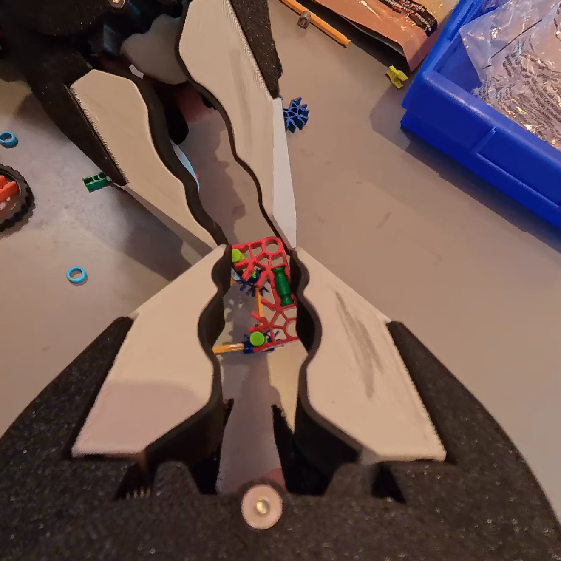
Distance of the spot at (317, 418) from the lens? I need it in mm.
70
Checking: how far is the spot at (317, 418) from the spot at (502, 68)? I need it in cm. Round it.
32
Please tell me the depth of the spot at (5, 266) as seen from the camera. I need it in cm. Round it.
18
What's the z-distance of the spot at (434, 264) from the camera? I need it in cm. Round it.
25
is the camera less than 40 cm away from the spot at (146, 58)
Yes
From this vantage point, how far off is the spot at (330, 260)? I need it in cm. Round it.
23
